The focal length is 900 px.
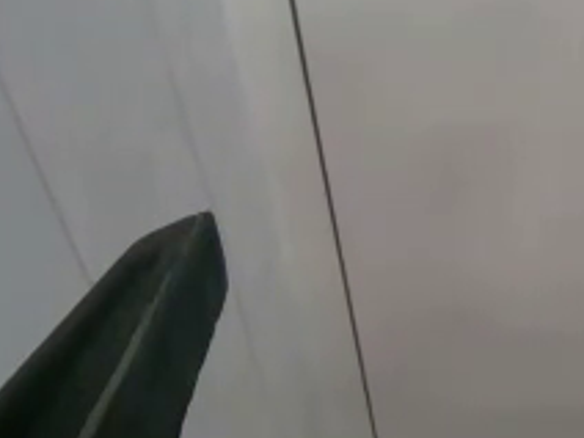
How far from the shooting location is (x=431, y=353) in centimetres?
62.0

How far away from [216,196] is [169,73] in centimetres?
6.9

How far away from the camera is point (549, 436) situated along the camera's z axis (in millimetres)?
669

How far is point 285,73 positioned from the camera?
48.9cm

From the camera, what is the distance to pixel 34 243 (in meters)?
0.271

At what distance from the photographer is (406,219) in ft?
1.779

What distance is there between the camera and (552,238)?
53.6 centimetres

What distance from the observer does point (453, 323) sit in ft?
1.957

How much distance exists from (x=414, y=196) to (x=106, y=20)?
0.246 meters

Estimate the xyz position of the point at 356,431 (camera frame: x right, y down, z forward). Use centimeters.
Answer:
(5.1, 16.3, 68.7)

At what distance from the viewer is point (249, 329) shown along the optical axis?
0.476 meters

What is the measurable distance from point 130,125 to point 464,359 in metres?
0.351

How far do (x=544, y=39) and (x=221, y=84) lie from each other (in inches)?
6.43

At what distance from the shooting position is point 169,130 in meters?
0.381

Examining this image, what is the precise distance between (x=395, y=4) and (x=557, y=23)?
8.3 cm

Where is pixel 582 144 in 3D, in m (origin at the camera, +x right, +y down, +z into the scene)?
(0.164, -0.043, 0.490)

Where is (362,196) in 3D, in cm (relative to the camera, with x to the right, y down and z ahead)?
(4.4, -1.3, 53.6)

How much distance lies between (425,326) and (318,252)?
95mm
